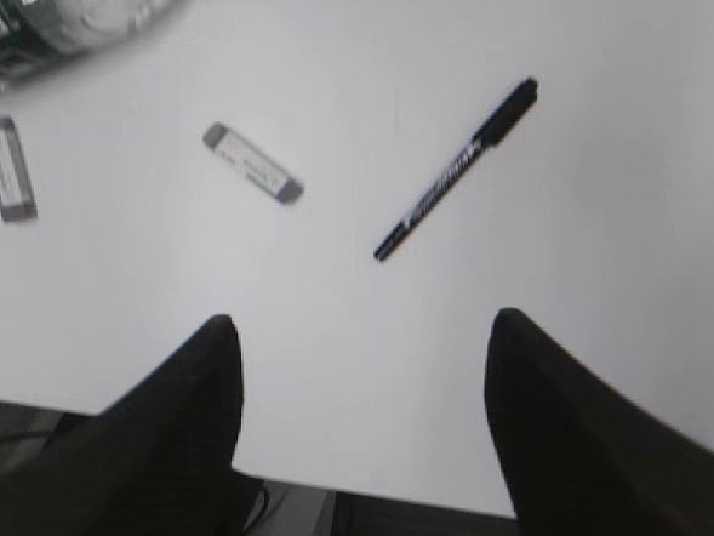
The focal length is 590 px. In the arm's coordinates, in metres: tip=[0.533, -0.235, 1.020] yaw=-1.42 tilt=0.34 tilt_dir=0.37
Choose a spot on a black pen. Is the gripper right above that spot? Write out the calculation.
Black pen: at (521, 98)
Where the gripper would land: (388, 240)
Gap right in the picture ≈ 0.074 m
Gap up in the picture ≈ 0.080 m
Picture right, in the arm's axes = (cos(yaw), sin(yaw)) = (cos(-1.42), sin(-1.42)) = (0.150, -0.989)
Picture up, in the arm's axes = (-sin(yaw), cos(yaw)) = (0.989, 0.150)
Move = gap right × picture right + gap up × picture up = 0.074 × (0.150, -0.989) + 0.080 × (0.989, 0.150) = (0.090, -0.061) m
Goal = tip + move = (0.533, -0.235) + (0.090, -0.061) = (0.623, -0.296) m
Length of the move = √(0.090² + (-0.061)²) = 0.109 m
Lined up (within 0.02 m)? 0.109 ≥ 0.02, so no
